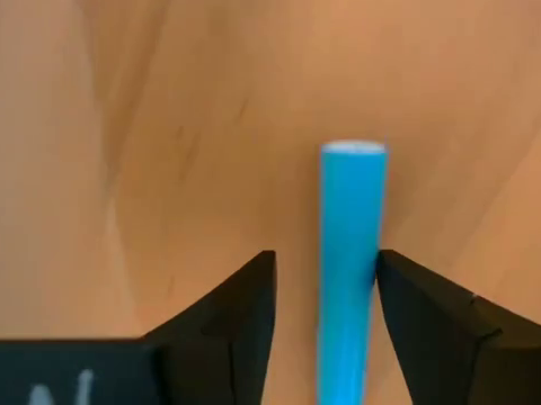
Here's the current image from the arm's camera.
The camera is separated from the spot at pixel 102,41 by ten centimetres.
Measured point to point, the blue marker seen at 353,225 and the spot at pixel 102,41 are eight centimetres apart.
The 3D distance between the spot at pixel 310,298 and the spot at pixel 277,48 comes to eight centimetres.
